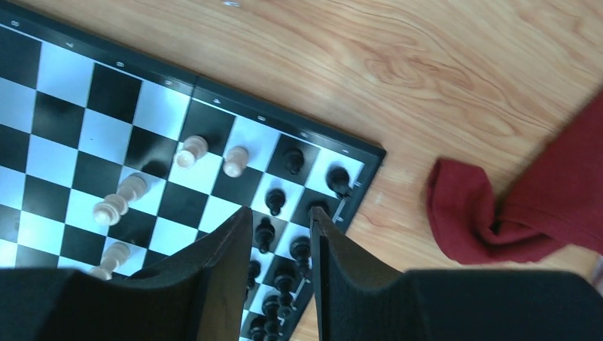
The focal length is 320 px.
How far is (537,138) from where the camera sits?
25.6cm

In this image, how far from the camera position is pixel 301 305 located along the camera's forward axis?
0.281 meters

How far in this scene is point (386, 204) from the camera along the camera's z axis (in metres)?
0.269

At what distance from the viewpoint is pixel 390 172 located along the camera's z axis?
25.9 centimetres

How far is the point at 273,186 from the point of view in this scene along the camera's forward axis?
0.785ft

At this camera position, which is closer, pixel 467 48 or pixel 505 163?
pixel 467 48

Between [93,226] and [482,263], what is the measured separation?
297mm

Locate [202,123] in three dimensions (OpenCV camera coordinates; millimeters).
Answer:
(-68, -33, 220)

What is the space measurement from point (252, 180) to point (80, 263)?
0.522 feet

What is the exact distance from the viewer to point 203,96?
0.702 ft

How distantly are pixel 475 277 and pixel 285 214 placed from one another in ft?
0.717

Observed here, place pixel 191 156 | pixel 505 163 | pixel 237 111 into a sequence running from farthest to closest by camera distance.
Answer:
pixel 505 163
pixel 237 111
pixel 191 156

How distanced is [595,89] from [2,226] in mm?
458

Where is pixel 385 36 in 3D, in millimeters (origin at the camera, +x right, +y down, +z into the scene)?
(57, -92, 223)

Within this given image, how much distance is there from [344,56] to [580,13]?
6.43 inches

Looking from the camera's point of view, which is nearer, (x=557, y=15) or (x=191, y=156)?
(x=191, y=156)

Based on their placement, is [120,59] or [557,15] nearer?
[120,59]

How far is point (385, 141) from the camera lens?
0.250m

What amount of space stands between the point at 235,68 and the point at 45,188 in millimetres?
164

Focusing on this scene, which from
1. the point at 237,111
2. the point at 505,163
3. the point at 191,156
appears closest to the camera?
the point at 191,156

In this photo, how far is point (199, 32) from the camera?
0.704ft

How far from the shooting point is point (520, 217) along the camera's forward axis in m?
0.234

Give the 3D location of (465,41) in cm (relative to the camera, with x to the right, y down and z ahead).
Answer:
(11.4, -9.0, 22.7)
